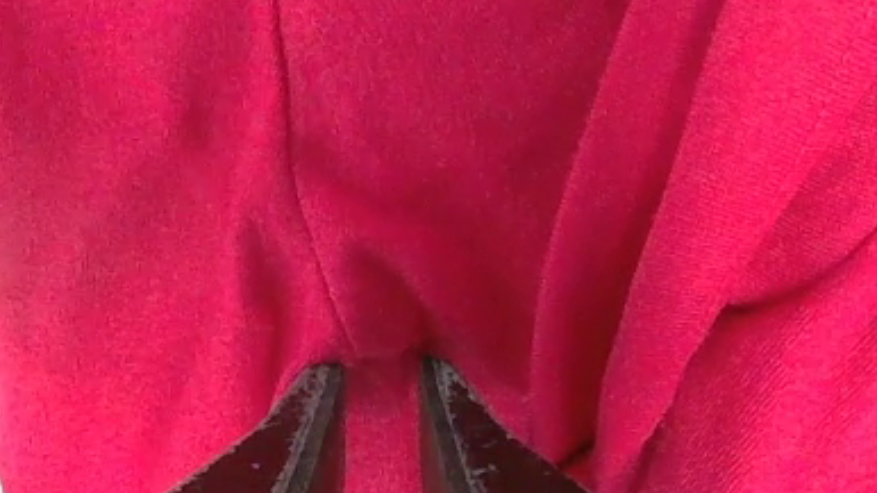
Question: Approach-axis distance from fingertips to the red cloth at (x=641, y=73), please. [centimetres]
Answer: 0.8 centimetres.

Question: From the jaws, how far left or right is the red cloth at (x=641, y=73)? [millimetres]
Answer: Right 33 millimetres.

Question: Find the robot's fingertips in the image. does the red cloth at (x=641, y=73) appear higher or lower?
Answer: Higher.

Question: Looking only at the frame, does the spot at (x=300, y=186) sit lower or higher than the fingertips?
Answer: Higher.

